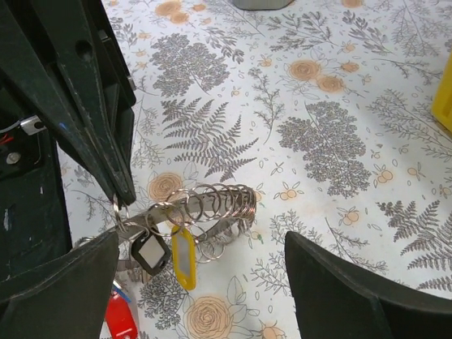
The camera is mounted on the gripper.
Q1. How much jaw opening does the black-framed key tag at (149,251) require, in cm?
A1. About 2.0 cm, judging by the image.

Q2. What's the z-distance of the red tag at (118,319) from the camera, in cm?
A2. Roughly 26.9 cm.

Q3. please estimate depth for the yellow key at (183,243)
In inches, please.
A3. Estimated at 8.2 in.

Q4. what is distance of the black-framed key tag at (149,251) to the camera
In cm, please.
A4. Maybe 19.3 cm.

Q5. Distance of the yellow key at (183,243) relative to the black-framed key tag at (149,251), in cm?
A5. roughly 2.6 cm

